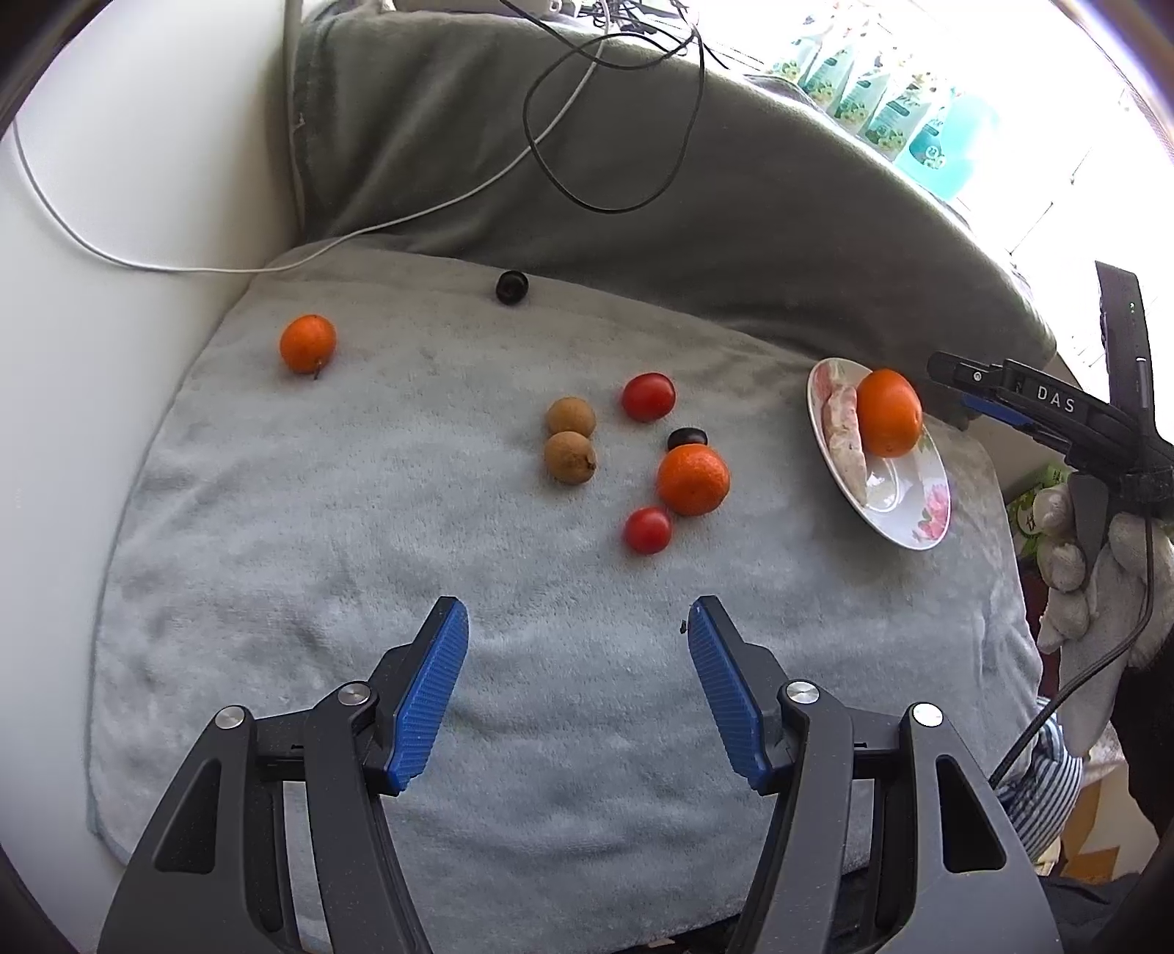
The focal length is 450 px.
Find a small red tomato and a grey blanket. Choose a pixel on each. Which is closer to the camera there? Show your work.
Small red tomato: at (650, 395), depth ≈ 27.0 cm
Grey blanket: at (299, 521), depth ≈ 20.2 cm
Comparison: 20.2 < 27.0
Answer: grey blanket
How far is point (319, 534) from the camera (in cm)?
20.3
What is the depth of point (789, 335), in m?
0.39
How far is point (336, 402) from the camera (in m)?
0.24
